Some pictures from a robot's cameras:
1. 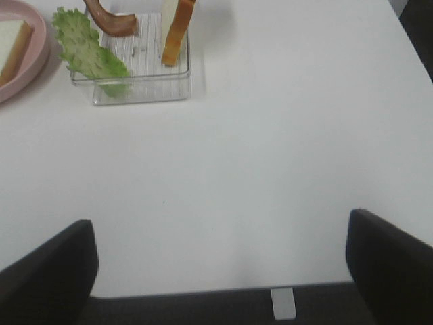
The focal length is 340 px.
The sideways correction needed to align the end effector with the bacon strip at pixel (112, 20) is 13.5 cm to the left.
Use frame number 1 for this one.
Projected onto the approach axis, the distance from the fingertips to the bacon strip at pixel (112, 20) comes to 39.9 cm.
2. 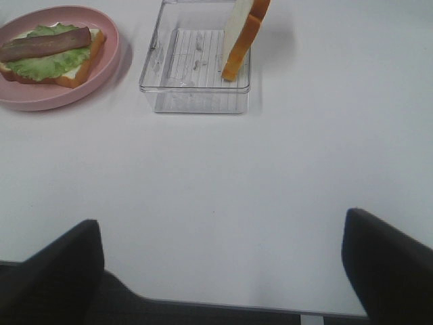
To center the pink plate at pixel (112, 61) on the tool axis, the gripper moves 13.1 cm to the left and 2.1 cm up.
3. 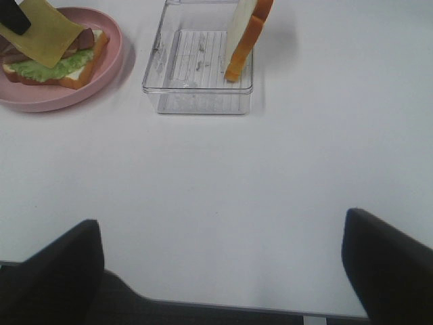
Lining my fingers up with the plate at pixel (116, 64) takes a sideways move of 12.8 cm to the left.
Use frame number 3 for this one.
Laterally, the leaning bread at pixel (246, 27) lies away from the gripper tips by 4.0 cm to the right.
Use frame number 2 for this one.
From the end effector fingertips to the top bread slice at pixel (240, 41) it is 32.6 cm.
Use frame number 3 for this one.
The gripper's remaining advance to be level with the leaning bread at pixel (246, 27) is 30.8 cm.
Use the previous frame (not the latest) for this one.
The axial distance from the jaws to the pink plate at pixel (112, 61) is 36.7 cm.
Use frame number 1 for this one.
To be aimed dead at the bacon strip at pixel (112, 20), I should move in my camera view up.
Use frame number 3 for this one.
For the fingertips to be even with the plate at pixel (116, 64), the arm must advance 37.2 cm.
